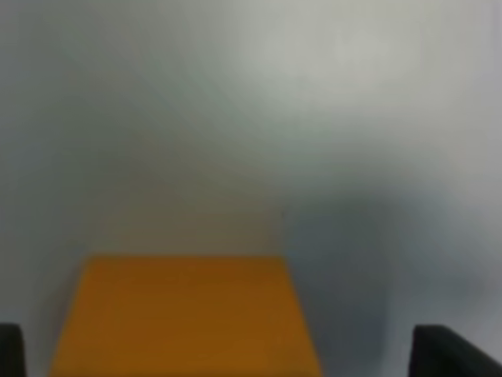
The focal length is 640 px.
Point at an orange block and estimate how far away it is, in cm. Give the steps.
Position in the image: (181, 349)
Edges: (58, 349), (313, 349)
Span in pixels = 313 - 58 = 255 px
True span: about 4.3 cm
Distance from the camera = focal length * true span / span in pixels = 640 * 4.3 / 255 = 10.8 cm
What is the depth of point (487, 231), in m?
0.142
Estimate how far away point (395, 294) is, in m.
0.147
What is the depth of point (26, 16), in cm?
12.2
